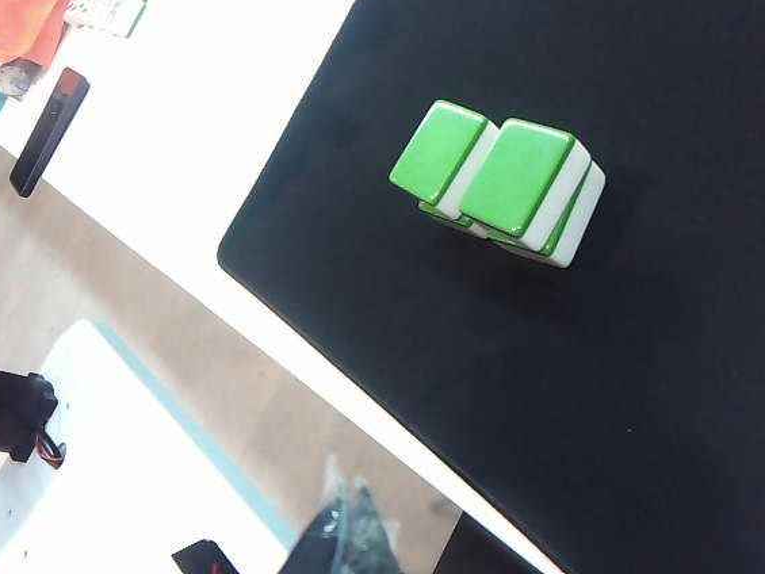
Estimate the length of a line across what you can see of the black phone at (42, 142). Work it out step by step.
Actual size ≈ 15.3 cm
Edge pixels: (17, 192), (79, 73)
Apparent size = √((79 − 17)² + (192 − 73)²) = 134 px
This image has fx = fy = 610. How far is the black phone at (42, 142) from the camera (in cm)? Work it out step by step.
Depth = focal length × actual size / apparent size = 610 × 15.3 / 134 = 69.6 cm
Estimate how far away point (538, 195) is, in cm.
22.8
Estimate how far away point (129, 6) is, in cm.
67.7
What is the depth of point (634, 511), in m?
0.21
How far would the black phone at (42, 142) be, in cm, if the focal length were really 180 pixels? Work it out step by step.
Depth = focal length × actual size / apparent size = 180 × 15.3 / 134 = 20.6 cm
